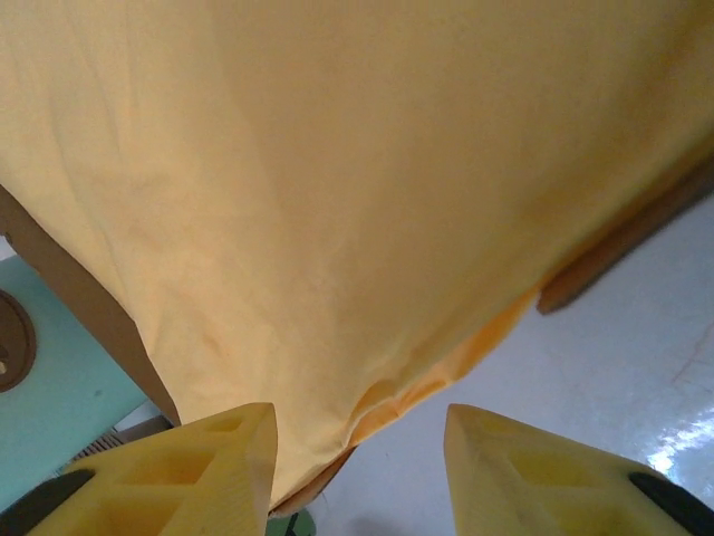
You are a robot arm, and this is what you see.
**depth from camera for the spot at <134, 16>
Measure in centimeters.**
9.0 centimeters

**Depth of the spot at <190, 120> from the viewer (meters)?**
0.096 meters

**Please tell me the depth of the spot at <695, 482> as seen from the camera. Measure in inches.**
4.3 inches

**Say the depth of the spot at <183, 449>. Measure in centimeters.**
7.2 centimeters

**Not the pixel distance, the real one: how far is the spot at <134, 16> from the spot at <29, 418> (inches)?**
7.0 inches

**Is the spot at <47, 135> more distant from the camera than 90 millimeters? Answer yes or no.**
yes

